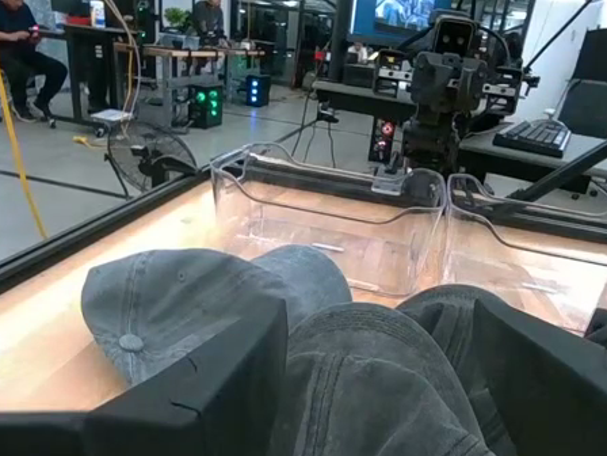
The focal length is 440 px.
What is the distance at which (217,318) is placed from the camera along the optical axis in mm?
320

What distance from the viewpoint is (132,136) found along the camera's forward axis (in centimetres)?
266.8

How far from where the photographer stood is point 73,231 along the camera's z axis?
1.652 feet

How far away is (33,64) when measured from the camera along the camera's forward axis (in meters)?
4.180

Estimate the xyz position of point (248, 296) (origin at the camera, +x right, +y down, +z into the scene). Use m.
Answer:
(-0.039, 0.049, 0.320)

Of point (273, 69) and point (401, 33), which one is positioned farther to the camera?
point (273, 69)

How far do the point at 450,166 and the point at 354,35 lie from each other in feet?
1.789

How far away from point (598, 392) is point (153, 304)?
0.310 meters

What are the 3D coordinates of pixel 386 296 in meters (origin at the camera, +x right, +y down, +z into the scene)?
(0.090, 0.074, 0.467)

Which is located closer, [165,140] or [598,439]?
[598,439]

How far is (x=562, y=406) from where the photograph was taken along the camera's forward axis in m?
0.068

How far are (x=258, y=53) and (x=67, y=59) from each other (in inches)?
88.37

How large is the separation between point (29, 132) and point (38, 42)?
80.1cm

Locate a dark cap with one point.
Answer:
(371, 392)

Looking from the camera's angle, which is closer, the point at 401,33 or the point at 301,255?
the point at 301,255

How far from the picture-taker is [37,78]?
167.62 inches

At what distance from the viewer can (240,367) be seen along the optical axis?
7.2 cm

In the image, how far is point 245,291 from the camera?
322mm
